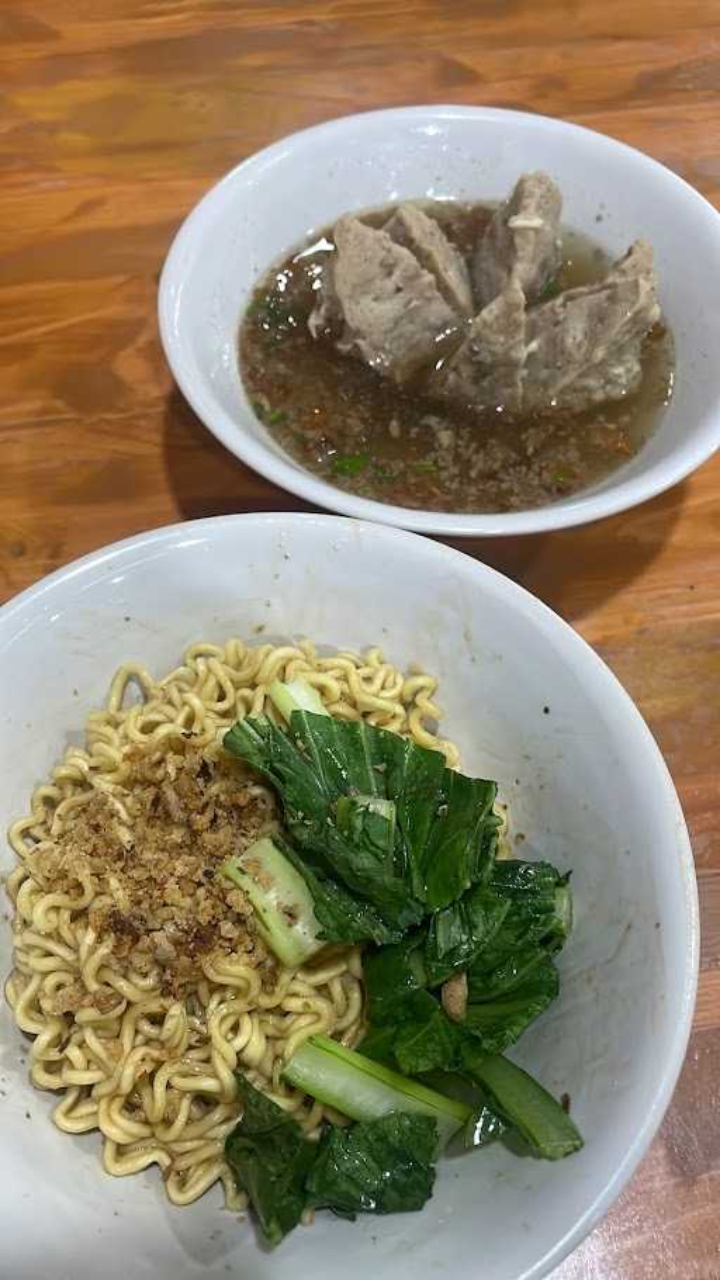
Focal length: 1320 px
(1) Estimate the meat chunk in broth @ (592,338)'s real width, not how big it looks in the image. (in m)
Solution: 0.033 meters.
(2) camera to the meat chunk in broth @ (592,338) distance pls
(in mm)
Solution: 360 millimeters.
